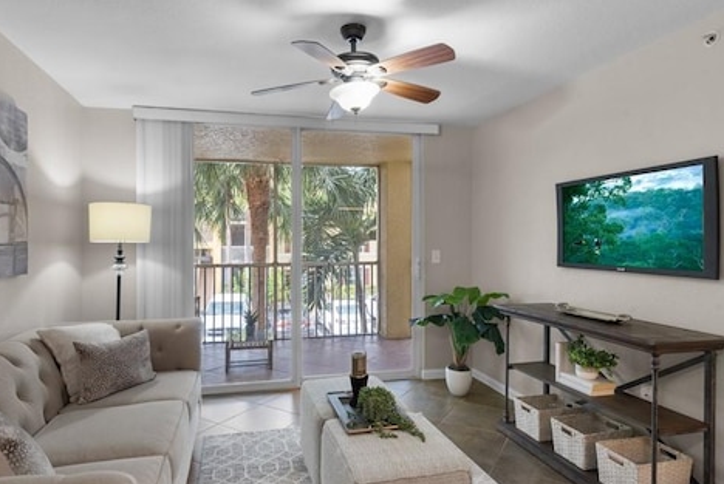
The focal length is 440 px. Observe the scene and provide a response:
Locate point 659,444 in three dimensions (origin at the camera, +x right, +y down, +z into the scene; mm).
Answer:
(1579, 1086, 2468)

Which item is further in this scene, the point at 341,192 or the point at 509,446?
the point at 341,192

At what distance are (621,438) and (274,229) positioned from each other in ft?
9.93

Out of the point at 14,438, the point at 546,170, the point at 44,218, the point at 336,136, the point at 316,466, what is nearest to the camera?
the point at 14,438

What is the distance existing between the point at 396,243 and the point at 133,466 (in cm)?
345

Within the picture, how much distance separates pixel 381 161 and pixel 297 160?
0.92 m

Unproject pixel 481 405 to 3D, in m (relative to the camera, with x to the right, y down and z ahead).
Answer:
(0.97, 1.35, 3.69)

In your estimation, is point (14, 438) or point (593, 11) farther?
point (593, 11)

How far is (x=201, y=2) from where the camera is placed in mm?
2089

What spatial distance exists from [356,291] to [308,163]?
1431mm

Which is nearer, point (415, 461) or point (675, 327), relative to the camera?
point (415, 461)

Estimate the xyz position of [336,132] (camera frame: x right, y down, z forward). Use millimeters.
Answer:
(-259, -1039, 4207)

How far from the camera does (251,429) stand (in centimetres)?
310

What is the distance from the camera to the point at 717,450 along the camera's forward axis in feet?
7.59

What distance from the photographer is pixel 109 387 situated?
2.28 meters

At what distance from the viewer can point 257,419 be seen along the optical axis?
10.8ft

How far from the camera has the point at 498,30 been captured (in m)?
2.49

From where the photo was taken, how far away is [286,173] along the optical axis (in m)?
4.13

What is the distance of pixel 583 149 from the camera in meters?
3.16

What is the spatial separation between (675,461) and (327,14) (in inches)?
108

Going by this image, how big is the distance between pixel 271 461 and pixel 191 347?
35.3 inches

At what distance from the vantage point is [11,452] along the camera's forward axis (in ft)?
4.11

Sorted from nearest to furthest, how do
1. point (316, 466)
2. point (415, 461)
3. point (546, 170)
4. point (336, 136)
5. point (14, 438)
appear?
1. point (14, 438)
2. point (415, 461)
3. point (316, 466)
4. point (546, 170)
5. point (336, 136)
